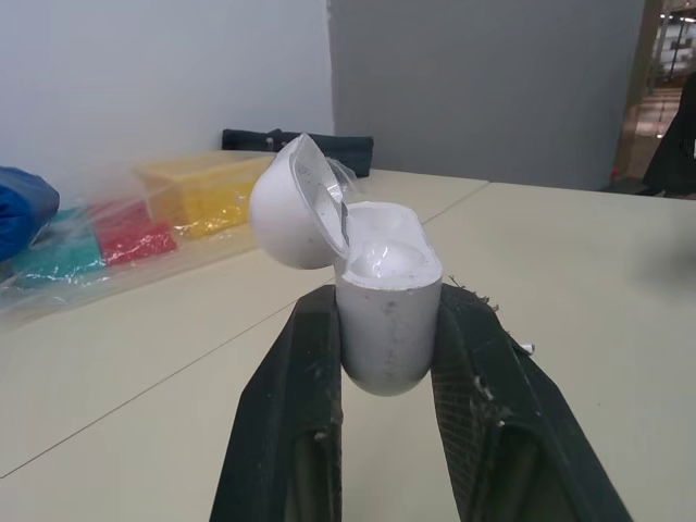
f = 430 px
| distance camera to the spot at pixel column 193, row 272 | 405 mm |
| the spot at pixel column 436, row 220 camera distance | 527 mm |
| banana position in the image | No banana visible |
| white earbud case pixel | column 383, row 299 |
